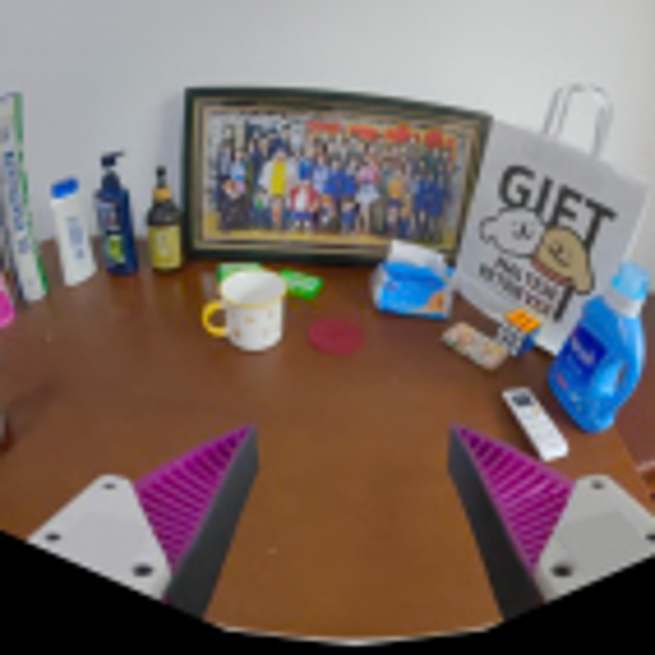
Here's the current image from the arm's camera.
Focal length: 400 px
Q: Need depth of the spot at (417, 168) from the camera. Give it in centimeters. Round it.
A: 74 cm
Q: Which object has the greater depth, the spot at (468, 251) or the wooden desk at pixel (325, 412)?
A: the spot at (468, 251)
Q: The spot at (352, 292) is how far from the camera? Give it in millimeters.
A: 739 mm
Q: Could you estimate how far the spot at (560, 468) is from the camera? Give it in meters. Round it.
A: 0.45 m
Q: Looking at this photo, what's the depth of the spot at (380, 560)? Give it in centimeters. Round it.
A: 36 cm
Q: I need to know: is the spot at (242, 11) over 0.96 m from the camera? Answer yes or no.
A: no
